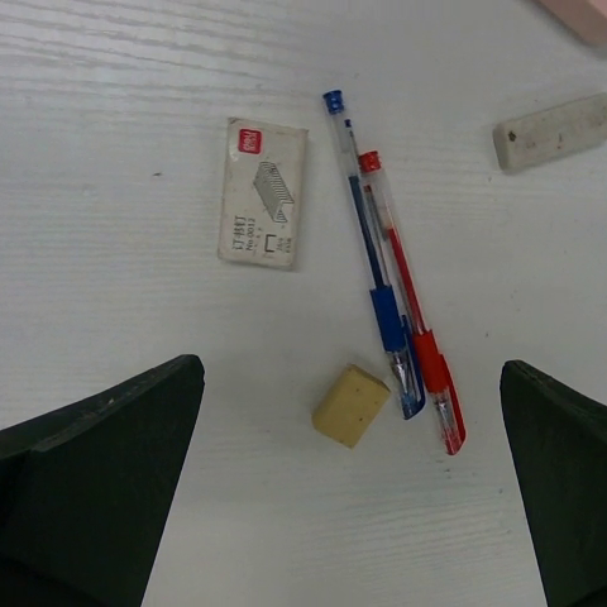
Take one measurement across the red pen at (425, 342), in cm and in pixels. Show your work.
Physical size ≈ 14.7 cm
Endpoints: (364, 155), (460, 448)
Size in pixels = √((460 − 364)² + (448 − 155)²) = 308 px
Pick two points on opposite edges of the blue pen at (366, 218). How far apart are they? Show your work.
Physical size ≈ 14.6 cm
Endpoints: (335, 92), (416, 414)
Size in pixels = √((416 − 335)² + (414 − 92)²) = 332 px
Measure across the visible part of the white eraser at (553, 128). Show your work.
Physical size ≈ 2.0 cm
Endpoints: (548, 110), (561, 155)
Size in pixels = √((561 − 548)² + (155 − 110)²) = 47 px
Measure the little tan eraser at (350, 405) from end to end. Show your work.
Physical size ≈ 3.4 cm
Endpoints: (329, 437), (372, 375)
Size in pixels = √((372 − 329)² + (437 − 375)²) = 75 px
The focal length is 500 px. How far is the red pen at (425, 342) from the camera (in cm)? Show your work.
Distance = focal length × physical size ÷ size in pixels = 500 × 14.7 ÷ 308 = 23.9 cm
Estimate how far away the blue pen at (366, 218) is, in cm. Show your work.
Distance = focal length × physical size ÷ size in pixels = 500 × 14.6 ÷ 332 = 22.0 cm
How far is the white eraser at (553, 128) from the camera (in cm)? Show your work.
Distance = focal length × physical size ÷ size in pixels = 500 × 2.0 ÷ 47 = 21.3 cm
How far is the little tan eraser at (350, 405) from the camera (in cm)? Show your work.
Distance = focal length × physical size ÷ size in pixels = 500 × 3.4 ÷ 75 = 22.7 cm
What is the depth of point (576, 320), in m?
0.252
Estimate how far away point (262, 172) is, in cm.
18.7
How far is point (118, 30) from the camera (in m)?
0.179
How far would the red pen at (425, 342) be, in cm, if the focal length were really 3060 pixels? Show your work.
Distance = focal length × physical size ÷ size in pixels = 3060 × 14.7 ÷ 308 = 146.0 cm
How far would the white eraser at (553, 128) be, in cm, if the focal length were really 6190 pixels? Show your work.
Distance = focal length × physical size ÷ size in pixels = 6190 × 2.0 ÷ 47 = 263.4 cm
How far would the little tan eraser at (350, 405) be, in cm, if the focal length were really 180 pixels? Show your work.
Distance = focal length × physical size ÷ size in pixels = 180 × 3.4 ÷ 75 = 8.2 cm
